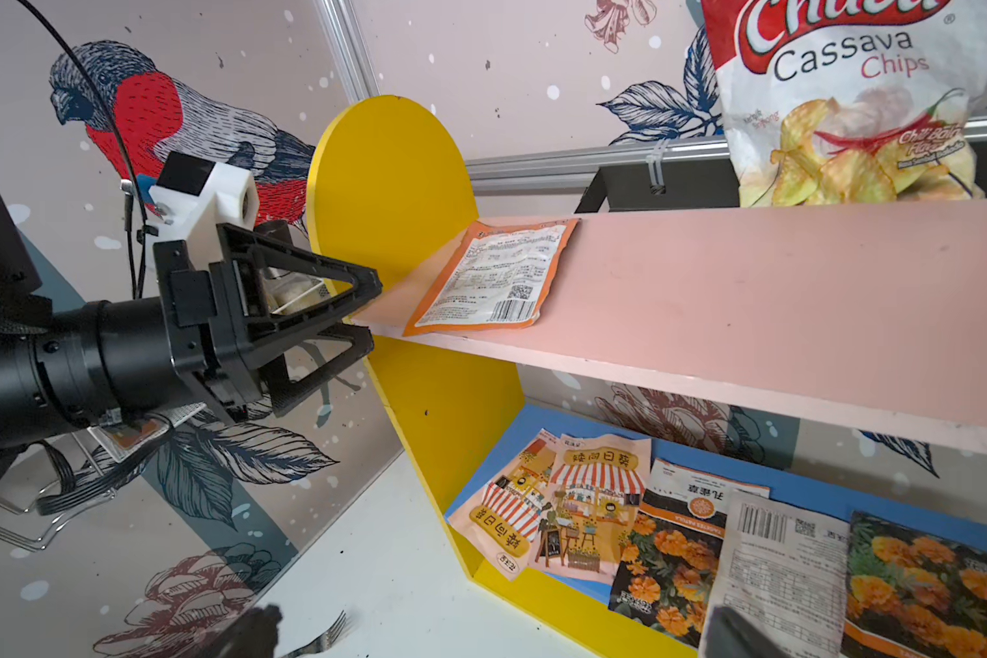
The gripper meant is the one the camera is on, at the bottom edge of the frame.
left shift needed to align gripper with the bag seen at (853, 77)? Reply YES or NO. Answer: NO
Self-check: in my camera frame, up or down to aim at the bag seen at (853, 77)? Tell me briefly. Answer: Up.
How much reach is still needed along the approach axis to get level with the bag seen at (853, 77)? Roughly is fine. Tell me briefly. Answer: Approx. 0.30 metres.
